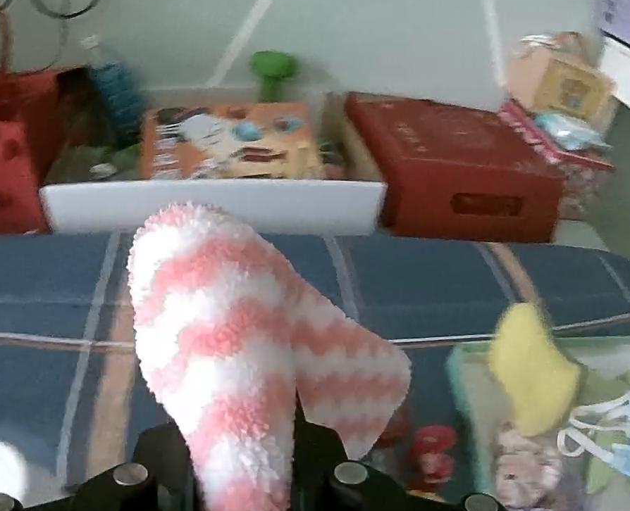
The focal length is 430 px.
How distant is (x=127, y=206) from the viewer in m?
0.462

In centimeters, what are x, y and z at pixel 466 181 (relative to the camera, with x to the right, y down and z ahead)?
(22.6, -10.9, 60.6)

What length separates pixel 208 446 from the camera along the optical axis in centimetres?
7.7

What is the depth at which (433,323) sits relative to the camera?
41.6 centimetres

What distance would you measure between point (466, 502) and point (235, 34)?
0.731 metres

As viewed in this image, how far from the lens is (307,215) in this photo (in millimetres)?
520

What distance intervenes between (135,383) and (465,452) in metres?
0.276

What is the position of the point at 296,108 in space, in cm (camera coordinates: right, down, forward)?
(-2.2, -21.9, 61.9)

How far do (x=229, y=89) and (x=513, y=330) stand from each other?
23.81 inches

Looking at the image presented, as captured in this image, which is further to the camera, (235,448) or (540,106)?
(540,106)

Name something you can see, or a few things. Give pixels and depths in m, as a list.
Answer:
- pink-and-white sock (221, 360): 0.082 m
- tray (467, 360): 0.378 m

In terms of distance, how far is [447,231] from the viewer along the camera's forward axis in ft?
2.049

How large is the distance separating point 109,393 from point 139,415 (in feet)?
0.105

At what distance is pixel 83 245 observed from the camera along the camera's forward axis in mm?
415

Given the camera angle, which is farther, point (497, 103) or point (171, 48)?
point (497, 103)

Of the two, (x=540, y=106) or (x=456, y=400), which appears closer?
(x=456, y=400)

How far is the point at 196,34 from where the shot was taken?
63.4 cm

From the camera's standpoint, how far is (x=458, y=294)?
0.455 meters
